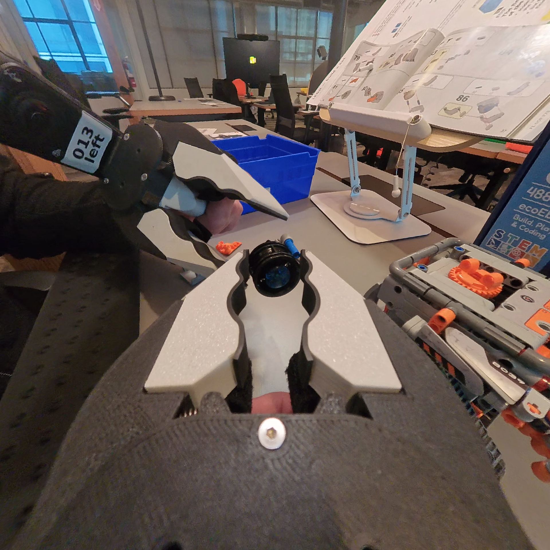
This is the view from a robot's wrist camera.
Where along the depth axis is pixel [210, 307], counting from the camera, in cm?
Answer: around 8.8 centimeters
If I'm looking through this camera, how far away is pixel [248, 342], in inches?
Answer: around 9.8 inches
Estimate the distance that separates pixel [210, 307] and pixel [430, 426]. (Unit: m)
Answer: around 0.074 meters
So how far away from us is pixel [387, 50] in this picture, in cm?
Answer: around 39.8 centimeters
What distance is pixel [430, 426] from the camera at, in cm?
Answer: around 5.4 centimeters
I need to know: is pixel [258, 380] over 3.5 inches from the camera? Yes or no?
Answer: yes
